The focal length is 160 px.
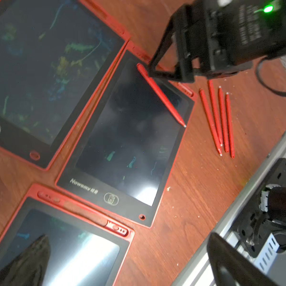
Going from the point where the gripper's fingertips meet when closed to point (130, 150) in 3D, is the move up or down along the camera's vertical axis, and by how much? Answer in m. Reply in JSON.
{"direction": "up", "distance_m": 0.043}

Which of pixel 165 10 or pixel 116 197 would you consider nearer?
pixel 116 197

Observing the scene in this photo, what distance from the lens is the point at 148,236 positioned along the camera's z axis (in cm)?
22.7

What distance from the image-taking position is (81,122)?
201mm

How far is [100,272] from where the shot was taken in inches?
7.60

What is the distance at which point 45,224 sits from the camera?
0.173 m

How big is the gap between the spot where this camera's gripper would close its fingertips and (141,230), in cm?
14.4

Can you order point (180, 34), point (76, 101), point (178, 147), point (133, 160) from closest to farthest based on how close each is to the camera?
point (180, 34), point (76, 101), point (133, 160), point (178, 147)

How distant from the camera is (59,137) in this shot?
7.40 inches

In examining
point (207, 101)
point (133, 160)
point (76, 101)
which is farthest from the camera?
point (207, 101)

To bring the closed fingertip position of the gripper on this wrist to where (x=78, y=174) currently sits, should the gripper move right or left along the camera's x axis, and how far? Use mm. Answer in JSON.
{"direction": "left", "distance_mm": 73}

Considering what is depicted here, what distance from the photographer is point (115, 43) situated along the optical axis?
23.2 centimetres

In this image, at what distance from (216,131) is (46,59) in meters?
0.285

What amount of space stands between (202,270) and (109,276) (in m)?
0.150

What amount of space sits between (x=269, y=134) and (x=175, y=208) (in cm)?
27.5

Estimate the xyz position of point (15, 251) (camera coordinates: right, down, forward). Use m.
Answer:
(-0.137, 0.109, 0.159)

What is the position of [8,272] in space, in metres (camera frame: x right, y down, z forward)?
(-0.055, 0.049, 0.059)

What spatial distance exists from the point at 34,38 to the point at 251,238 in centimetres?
43.6

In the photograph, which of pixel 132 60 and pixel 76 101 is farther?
pixel 132 60

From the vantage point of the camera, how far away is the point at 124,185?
0.711 ft

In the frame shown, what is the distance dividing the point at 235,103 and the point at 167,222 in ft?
0.821

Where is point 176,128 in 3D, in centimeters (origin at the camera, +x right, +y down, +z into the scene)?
(5.3, -2.2, 26.3)

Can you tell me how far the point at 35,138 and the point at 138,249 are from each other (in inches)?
7.51

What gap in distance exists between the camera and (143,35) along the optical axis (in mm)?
254

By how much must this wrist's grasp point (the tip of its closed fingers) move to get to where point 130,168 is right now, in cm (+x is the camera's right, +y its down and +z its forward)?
(-1.1, -1.9, 12.9)

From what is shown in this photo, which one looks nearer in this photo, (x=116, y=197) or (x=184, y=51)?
(x=184, y=51)

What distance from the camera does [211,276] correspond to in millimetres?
262
